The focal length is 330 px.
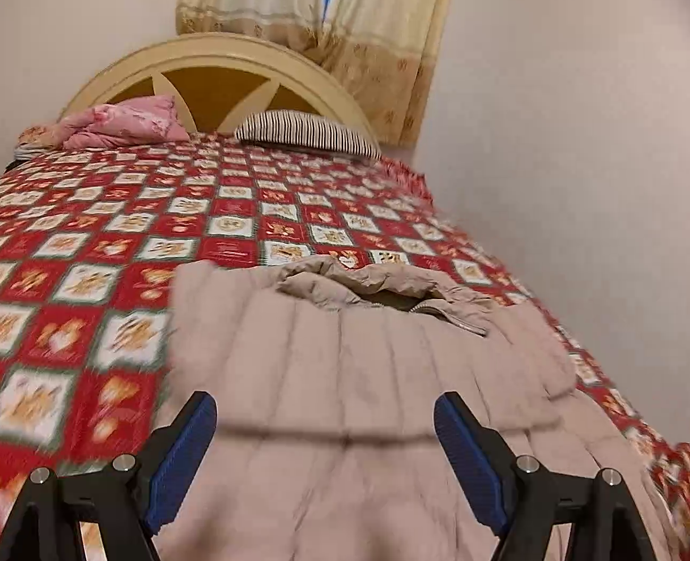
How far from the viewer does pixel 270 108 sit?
57.75 inches

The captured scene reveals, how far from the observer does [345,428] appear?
213 mm

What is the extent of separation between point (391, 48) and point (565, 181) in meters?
1.12

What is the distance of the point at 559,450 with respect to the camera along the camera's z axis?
0.738 ft

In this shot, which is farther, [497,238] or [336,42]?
[497,238]

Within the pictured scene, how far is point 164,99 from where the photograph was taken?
1.20 meters

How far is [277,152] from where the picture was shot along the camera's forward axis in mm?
1259

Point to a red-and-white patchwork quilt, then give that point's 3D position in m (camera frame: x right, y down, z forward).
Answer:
[225, 217], at (-0.219, -0.119, 0.571)

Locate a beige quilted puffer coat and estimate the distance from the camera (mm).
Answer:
(363, 366), 280 mm

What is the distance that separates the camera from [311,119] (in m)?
1.32

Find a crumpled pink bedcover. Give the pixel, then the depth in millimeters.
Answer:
(118,124), 928 millimeters

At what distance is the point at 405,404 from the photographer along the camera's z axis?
9.94 inches

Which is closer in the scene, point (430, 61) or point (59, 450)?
point (59, 450)

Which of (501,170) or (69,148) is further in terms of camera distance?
(501,170)

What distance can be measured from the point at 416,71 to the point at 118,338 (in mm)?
1871

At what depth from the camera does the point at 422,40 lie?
1.43m

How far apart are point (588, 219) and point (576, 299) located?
0.38 meters

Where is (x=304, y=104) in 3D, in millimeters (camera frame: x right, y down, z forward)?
(-191, -909, 1501)

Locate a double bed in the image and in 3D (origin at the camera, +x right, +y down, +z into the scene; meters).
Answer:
(55, 313), at (-0.322, 0.029, 0.257)

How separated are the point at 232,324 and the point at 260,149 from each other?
116.9cm

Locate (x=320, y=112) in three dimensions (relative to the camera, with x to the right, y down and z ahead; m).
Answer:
(-0.113, -0.879, 1.545)

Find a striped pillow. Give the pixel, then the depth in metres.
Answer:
(305,132), 1.284 metres
